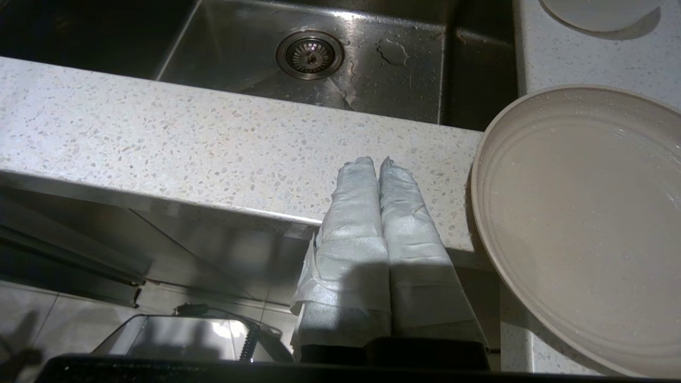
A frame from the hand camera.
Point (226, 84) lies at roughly 58.3 centimeters from the camera.
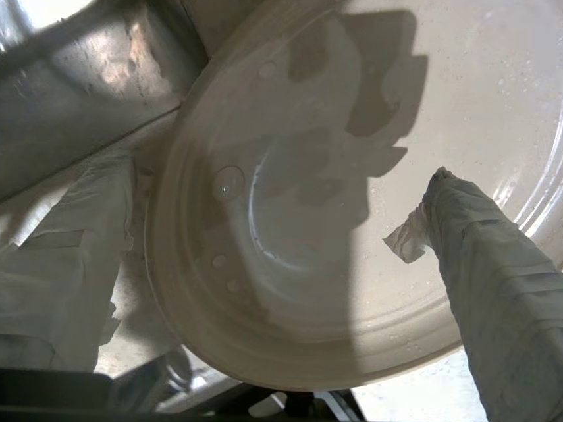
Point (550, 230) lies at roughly 20.4 centimeters from the camera.
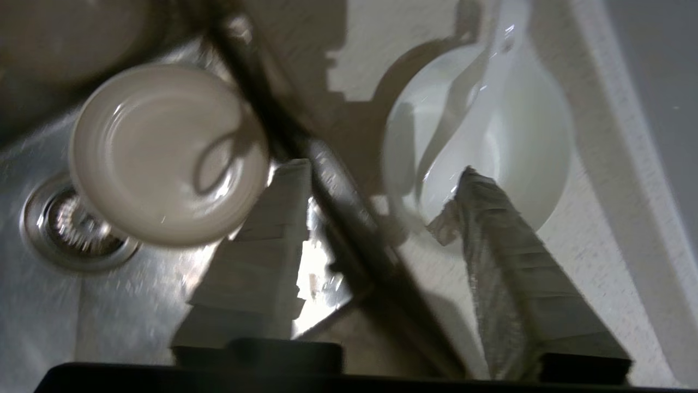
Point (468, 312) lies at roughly 24.9 centimeters from the camera.
